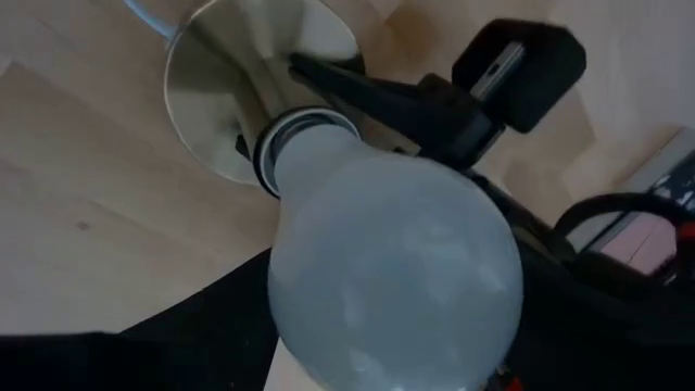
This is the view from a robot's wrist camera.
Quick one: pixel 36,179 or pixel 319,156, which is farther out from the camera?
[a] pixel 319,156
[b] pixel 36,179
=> b
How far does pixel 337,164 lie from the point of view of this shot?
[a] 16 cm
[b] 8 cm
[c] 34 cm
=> b
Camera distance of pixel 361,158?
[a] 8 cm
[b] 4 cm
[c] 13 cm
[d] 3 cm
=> a
